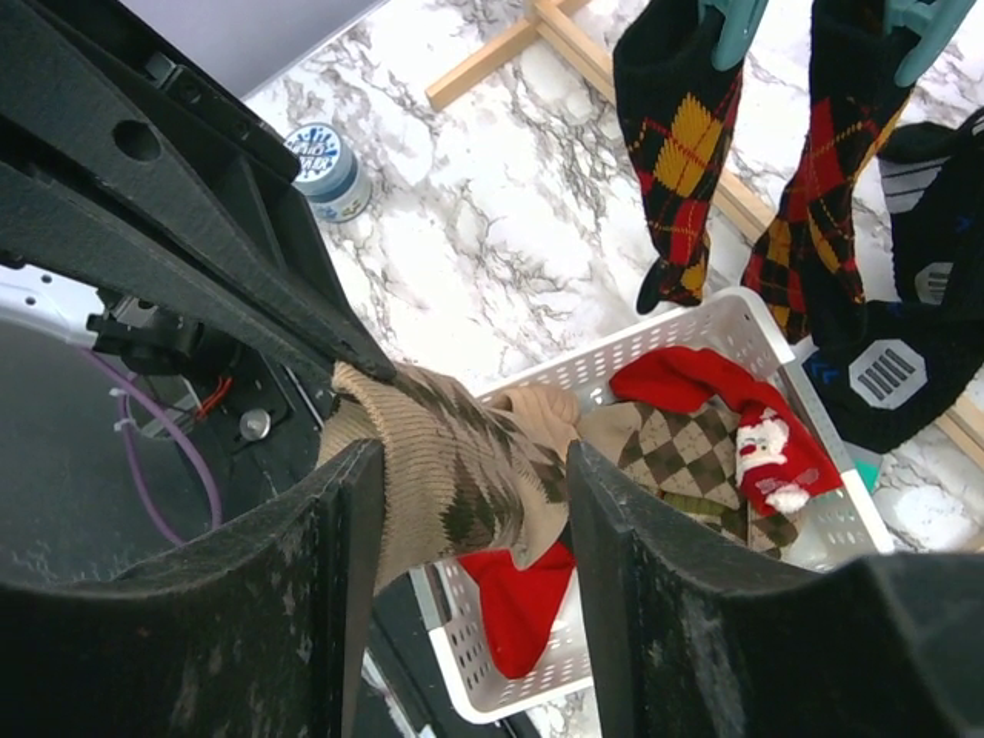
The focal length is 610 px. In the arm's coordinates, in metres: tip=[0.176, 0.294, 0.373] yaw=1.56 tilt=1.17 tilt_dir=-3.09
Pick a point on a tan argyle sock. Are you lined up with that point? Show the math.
Tan argyle sock: pixel (477, 483)
Where the gripper would land if it went straight down: (502, 475)
Error right in the image ≈ -0.005 m
Error up in the image ≈ -0.003 m
Image right, in the arm's axes = (cos(yaw), sin(yaw)) = (cos(1.56), sin(1.56)) = (0.011, 1.000)
Image up, in the arm's axes = (-sin(yaw), cos(yaw)) = (-1.000, 0.011)
Move = error right × image right + error up × image up = -0.005 × (0.011, 1.000) + (-0.003) × (-1.000, 0.011) = (0.003, -0.005) m
New position = tip + move = (0.176, 0.294) + (0.003, -0.005) = (0.179, 0.289) m
Length of the move = √(0.003² + (-0.005)²) = 0.006 m
Lined up (within 0.02 m)? 0.006 < 0.02, so yes
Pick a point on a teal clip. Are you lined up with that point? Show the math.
Teal clip: pixel (934, 23)
Where the gripper would land if it went straight down: (502, 475)
Error right in the image ≈ 0.138 m
Error up in the image ≈ 0.123 m
Image right, in the arm's axes = (cos(yaw), sin(yaw)) = (cos(1.56), sin(1.56)) = (0.011, 1.000)
Image up, in the arm's axes = (-sin(yaw), cos(yaw)) = (-1.000, 0.011)
Move = error right × image right + error up × image up = 0.138 × (0.011, 1.000) + 0.123 × (-1.000, 0.011) = (-0.121, 0.139) m
New position = tip + move = (0.176, 0.294) + (-0.121, 0.139) = (0.055, 0.433) m
Length of the move = √((-0.121)² + 0.139²) = 0.184 m
Lined up (within 0.02 m)? 0.184 ≥ 0.02, so no
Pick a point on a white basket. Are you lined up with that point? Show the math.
White basket: pixel (732, 323)
Where the gripper would land if it went straight down: (502, 475)
Error right in the image ≈ 0.140 m
Error up in the image ≈ 0.144 m
Image right, in the arm's axes = (cos(yaw), sin(yaw)) = (cos(1.56), sin(1.56)) = (0.011, 1.000)
Image up, in the arm's axes = (-sin(yaw), cos(yaw)) = (-1.000, 0.011)
Move = error right × image right + error up × image up = 0.140 × (0.011, 1.000) + 0.144 × (-1.000, 0.011) = (-0.142, 0.142) m
New position = tip + move = (0.176, 0.294) + (-0.142, 0.142) = (0.034, 0.436) m
Length of the move = √((-0.142)² + 0.142²) = 0.201 m
Lined up (within 0.02 m)? 0.201 ≥ 0.02, so no
